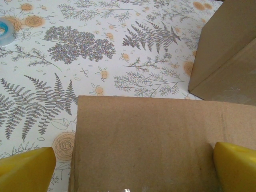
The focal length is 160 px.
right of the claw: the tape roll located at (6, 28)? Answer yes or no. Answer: no
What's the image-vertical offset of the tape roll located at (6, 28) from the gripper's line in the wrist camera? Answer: up: 62 mm
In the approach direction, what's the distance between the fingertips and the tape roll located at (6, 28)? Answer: 210 mm
